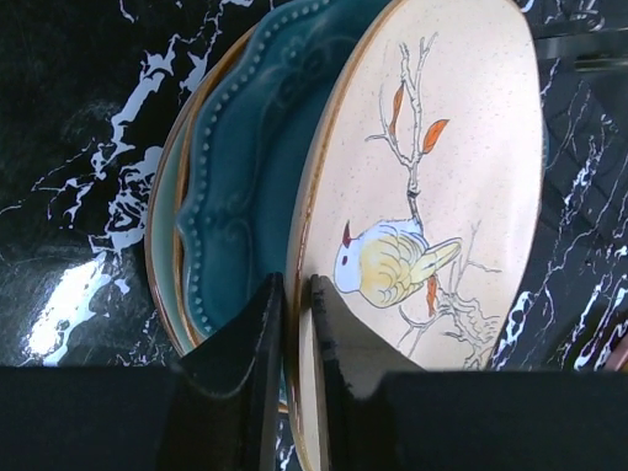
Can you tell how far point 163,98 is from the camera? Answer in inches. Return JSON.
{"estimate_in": 7.8}
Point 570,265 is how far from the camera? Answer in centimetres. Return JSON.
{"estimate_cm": 40.0}
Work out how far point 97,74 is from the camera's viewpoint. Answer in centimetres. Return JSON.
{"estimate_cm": 18.2}
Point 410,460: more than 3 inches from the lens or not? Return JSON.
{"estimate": false}
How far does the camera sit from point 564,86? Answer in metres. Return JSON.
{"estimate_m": 0.339}
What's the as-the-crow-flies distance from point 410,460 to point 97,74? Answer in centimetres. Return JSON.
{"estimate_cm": 18.5}
